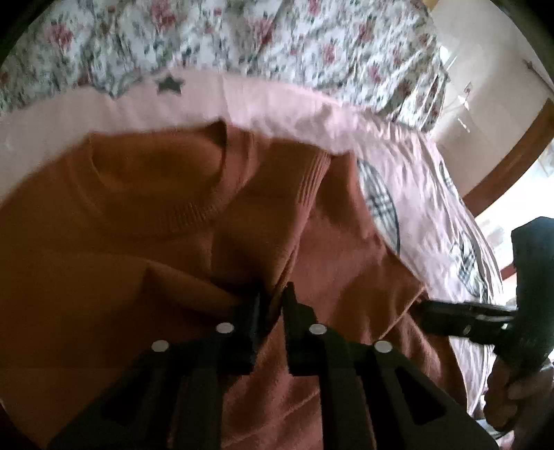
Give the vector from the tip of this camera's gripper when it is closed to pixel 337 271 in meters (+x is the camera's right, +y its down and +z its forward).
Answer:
(0.062, 0.003, 0.064)

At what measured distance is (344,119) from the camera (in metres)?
0.35

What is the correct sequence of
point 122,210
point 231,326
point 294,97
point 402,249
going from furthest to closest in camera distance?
point 294,97 → point 402,249 → point 122,210 → point 231,326

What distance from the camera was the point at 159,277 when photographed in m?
0.12

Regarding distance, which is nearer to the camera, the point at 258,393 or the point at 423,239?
the point at 258,393

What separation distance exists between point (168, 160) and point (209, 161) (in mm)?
39

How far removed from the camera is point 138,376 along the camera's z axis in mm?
50

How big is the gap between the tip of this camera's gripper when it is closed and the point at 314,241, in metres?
0.09

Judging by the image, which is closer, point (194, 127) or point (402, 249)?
point (194, 127)

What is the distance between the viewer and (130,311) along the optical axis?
109 millimetres

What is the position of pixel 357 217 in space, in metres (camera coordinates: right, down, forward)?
(0.098, -0.018, 0.232)

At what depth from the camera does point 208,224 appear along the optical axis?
0.534 feet

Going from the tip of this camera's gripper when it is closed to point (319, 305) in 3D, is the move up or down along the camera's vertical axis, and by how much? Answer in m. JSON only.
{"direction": "down", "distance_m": 0.028}

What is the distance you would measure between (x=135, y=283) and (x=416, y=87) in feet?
2.37

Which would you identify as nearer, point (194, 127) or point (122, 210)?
point (122, 210)

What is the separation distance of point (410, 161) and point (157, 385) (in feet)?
1.77

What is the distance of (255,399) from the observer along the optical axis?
114mm

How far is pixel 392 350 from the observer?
6.1 centimetres

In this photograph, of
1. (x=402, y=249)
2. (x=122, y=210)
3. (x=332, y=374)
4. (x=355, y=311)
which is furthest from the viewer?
(x=402, y=249)

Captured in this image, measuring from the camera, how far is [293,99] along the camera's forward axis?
0.30m

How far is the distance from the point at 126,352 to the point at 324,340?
0.403ft

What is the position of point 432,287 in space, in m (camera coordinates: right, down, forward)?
(0.239, 0.081, 0.246)

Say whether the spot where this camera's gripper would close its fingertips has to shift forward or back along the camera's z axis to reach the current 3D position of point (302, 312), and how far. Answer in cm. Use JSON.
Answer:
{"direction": "back", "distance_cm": 4.0}

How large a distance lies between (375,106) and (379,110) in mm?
22

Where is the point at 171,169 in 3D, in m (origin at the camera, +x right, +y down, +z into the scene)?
(-0.085, -0.053, 0.160)

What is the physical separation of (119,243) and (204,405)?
0.13 m

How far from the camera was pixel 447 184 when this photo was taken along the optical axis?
0.48 metres
